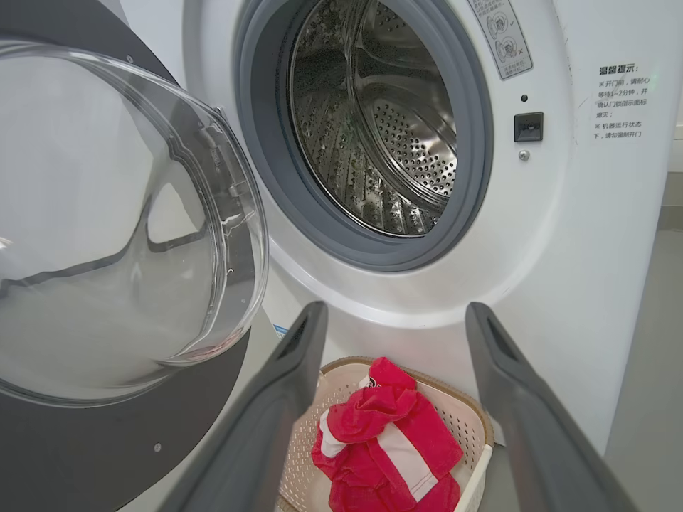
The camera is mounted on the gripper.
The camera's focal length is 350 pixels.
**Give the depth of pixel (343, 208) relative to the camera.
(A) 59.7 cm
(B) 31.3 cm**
A

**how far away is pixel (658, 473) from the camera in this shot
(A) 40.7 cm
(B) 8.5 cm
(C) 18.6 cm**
A

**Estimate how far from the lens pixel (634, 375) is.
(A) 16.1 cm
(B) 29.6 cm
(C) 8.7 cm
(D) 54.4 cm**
D

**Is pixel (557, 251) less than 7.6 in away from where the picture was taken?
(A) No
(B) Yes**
A

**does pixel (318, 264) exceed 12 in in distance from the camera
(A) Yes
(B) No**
A

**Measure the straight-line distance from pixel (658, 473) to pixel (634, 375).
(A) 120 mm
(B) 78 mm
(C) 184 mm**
C

